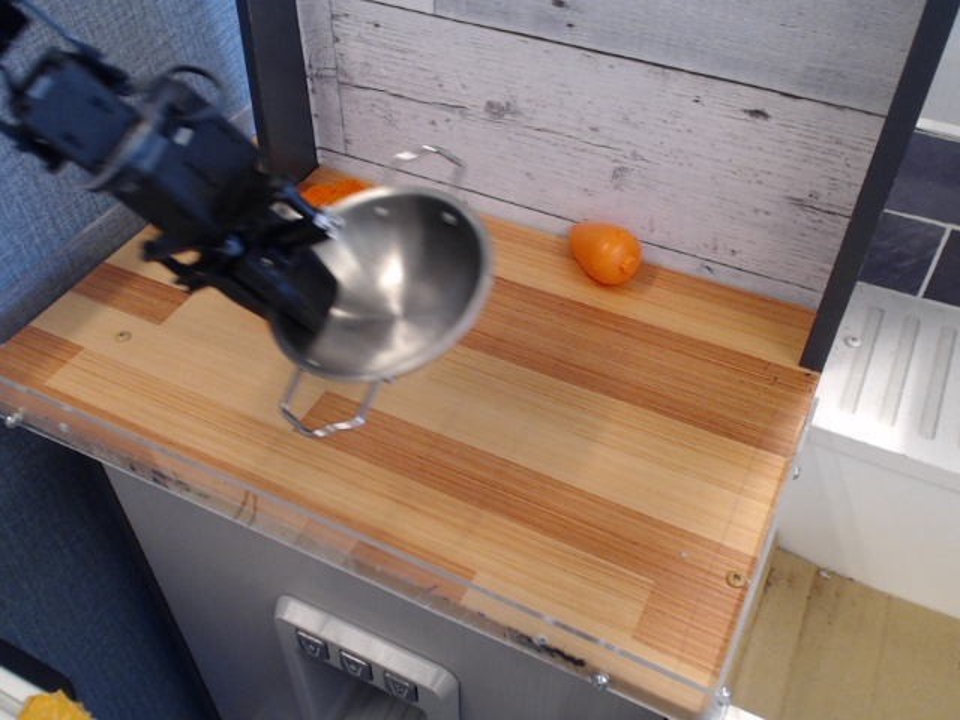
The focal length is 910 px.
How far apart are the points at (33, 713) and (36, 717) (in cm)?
0.2
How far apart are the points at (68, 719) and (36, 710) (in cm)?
1.0
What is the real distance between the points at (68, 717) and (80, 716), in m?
0.003
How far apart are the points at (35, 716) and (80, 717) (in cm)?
1.3
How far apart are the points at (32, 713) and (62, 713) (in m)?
0.009
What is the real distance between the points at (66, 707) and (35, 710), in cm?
0.9
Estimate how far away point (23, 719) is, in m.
0.254
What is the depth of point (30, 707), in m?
0.256
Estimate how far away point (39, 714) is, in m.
0.255
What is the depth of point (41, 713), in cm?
25.5
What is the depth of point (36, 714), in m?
0.255
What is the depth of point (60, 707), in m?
0.256
